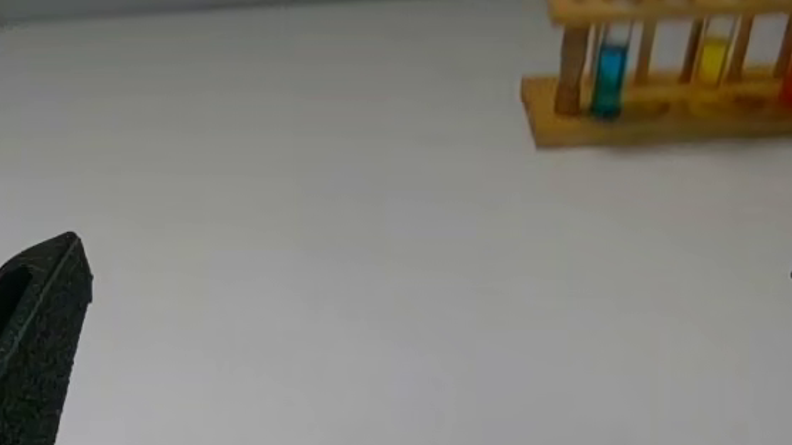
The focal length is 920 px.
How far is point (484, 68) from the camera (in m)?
0.61
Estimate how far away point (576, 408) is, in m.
0.40
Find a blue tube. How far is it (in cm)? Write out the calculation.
Position in the image: (609, 66)
Edge pixels: (604, 118), (613, 42)
Size in pixels = sqrt((613 - 604)^2 + (118 - 42)^2) = 77 px
Physical size ≈ 4.5 cm
Distance from the camera = focal length * physical size / size in pixels = 920 * 4.5 / 77 = 53.8 cm
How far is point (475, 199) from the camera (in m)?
0.51
